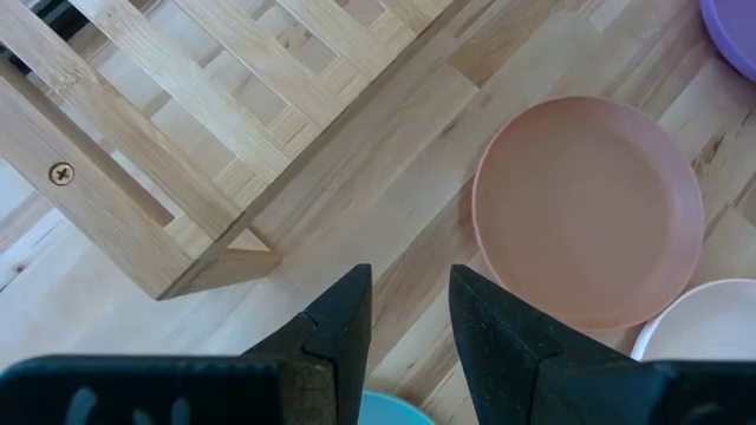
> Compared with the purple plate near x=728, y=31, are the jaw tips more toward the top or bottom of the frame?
bottom
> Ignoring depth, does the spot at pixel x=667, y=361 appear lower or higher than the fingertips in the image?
lower
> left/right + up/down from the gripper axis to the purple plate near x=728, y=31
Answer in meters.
0.303 m right; 0.095 m up
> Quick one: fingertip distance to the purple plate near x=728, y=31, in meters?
~0.426 m
